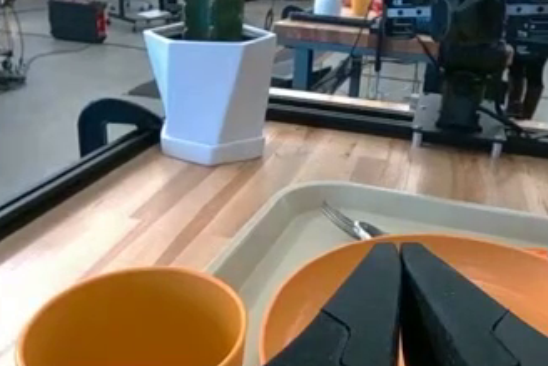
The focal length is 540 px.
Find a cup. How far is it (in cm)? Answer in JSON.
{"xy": [146, 321], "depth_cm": 22.3}
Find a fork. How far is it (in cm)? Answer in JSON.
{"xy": [358, 228], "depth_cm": 48.4}
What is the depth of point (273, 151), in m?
0.661
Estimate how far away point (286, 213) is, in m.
0.496
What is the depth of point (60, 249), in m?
0.422
